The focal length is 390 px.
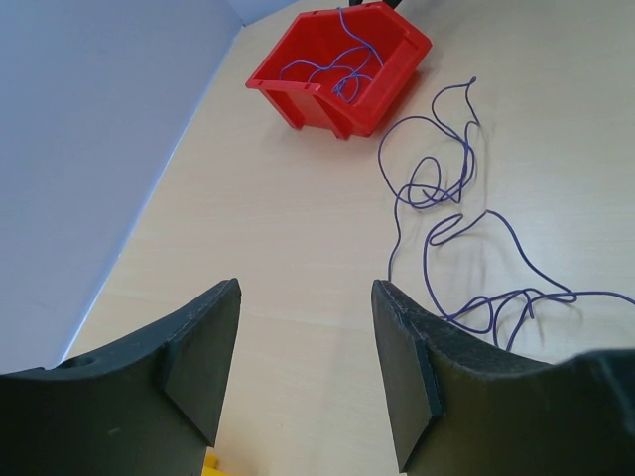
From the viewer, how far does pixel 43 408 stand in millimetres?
49

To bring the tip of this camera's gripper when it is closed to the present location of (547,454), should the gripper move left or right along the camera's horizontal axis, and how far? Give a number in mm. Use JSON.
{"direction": "right", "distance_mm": 31}

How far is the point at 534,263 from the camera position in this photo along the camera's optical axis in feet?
0.86

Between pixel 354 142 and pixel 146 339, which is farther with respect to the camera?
pixel 354 142

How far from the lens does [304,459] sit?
283mm

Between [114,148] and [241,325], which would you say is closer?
[241,325]

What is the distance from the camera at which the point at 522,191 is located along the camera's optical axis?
0.29 metres

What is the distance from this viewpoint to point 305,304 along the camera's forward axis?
0.35 meters

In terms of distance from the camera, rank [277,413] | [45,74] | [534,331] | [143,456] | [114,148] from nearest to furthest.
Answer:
[143,456] → [534,331] → [277,413] → [45,74] → [114,148]

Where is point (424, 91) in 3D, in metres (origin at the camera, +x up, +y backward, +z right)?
(0.161, -0.408, 0.110)

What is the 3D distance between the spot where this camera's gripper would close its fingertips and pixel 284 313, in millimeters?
221

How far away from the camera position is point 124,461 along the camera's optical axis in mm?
68

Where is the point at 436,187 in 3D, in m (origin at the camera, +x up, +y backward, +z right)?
(0.047, -0.329, 0.098)

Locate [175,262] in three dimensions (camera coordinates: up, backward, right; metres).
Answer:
(-0.024, -0.509, -0.191)

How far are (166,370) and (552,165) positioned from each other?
12.12 inches

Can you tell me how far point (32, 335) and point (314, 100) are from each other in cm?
48.7

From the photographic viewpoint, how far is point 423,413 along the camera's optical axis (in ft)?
0.26

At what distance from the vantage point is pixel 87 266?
578mm

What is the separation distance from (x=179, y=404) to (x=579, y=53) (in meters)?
0.40

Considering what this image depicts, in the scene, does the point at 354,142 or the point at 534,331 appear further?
the point at 354,142

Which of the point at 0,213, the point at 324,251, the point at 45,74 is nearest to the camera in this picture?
the point at 324,251

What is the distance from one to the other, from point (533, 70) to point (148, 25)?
617mm

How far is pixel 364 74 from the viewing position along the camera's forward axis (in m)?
0.47

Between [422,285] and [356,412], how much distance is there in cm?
10.6

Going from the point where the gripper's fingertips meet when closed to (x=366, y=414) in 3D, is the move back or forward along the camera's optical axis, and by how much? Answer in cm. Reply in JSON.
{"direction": "forward", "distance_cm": 12.5}

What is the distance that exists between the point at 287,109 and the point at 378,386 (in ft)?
1.11

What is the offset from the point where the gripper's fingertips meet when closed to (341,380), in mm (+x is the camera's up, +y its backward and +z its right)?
(-89, -149, 22)
